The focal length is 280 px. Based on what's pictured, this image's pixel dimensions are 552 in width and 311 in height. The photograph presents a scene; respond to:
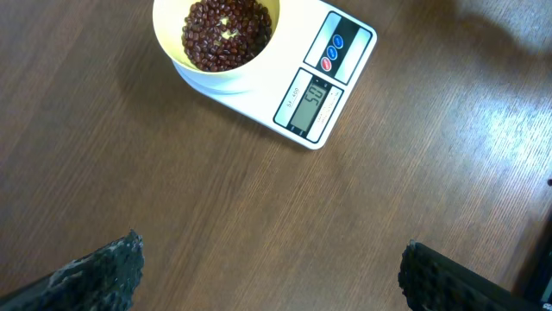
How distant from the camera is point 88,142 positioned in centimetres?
34.0

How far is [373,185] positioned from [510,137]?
0.160m

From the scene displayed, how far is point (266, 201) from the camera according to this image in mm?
319

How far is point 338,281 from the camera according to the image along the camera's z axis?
0.306m

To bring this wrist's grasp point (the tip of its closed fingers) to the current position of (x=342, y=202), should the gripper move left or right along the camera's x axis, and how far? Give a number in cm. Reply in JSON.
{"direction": "right", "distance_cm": 7.5}

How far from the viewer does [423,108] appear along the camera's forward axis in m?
0.316

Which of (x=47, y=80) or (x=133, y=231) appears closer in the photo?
(x=133, y=231)

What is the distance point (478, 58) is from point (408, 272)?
325 millimetres

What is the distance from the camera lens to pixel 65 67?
0.351 m

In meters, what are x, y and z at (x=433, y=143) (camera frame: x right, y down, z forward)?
(0.175, -0.014, 0.312)

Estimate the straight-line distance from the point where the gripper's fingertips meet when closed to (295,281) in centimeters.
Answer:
23.9

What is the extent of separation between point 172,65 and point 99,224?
20.9 centimetres

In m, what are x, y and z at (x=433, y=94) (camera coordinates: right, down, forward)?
(0.178, -0.070, 0.317)

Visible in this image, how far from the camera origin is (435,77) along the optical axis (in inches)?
12.52

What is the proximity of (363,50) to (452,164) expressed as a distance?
16.0 cm

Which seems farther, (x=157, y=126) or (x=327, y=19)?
(x=157, y=126)

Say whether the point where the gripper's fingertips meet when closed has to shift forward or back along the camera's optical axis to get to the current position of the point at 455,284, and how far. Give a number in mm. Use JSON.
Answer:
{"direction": "back", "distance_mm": 24}

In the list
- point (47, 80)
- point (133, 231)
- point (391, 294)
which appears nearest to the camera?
point (391, 294)

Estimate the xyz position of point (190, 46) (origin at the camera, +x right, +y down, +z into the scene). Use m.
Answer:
(-0.089, -0.113, 0.288)

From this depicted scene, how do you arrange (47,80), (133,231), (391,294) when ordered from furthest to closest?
(47,80), (133,231), (391,294)

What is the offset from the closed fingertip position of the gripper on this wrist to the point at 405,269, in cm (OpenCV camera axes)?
(4.7, 0.7, 0.4)

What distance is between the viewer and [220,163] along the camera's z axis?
1.070ft

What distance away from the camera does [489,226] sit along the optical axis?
0.986 ft

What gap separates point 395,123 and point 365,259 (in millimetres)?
156

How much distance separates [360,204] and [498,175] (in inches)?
6.06

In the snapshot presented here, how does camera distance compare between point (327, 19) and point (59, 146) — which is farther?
point (59, 146)

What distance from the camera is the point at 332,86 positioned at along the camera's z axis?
1.011 ft
